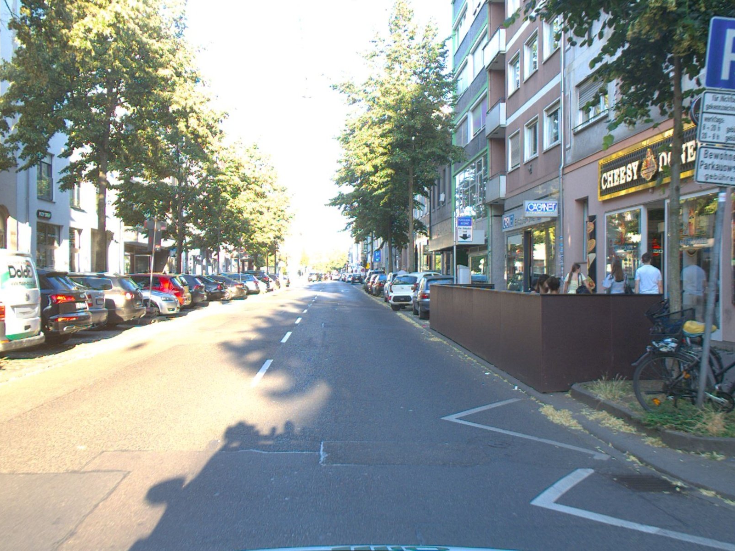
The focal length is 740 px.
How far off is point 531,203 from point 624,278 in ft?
24.5

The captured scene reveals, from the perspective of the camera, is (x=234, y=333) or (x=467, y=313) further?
(x=234, y=333)

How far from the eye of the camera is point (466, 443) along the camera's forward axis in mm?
6801

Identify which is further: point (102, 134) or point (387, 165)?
point (387, 165)

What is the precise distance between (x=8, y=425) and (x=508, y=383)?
6.52 metres

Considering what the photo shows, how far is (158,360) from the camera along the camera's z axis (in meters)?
12.6

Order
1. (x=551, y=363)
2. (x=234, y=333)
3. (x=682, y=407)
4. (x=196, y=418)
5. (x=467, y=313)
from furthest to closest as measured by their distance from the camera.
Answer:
(x=234, y=333)
(x=467, y=313)
(x=551, y=363)
(x=196, y=418)
(x=682, y=407)

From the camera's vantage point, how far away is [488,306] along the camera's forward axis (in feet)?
44.3

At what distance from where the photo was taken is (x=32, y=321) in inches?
511

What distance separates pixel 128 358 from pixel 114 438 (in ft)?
22.7

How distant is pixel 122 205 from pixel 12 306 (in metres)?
23.3

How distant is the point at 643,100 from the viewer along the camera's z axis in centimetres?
871

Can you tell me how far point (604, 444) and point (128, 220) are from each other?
106ft

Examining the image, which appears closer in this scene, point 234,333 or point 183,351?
point 183,351

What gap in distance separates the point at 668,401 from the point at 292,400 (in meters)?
4.07

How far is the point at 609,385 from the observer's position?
869cm

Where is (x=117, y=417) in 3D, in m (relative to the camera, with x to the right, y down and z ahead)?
(-2.64, 1.43, 7.78)

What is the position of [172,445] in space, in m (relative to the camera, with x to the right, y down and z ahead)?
(-1.72, 1.44, 6.54)

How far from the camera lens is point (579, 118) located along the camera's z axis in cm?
2187

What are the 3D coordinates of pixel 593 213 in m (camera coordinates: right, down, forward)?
(6.08, -1.59, 20.11)

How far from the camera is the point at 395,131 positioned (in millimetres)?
33362

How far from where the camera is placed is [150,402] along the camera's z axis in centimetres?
866

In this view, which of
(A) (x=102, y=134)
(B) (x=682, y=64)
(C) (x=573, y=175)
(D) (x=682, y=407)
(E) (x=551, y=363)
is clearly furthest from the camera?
(A) (x=102, y=134)
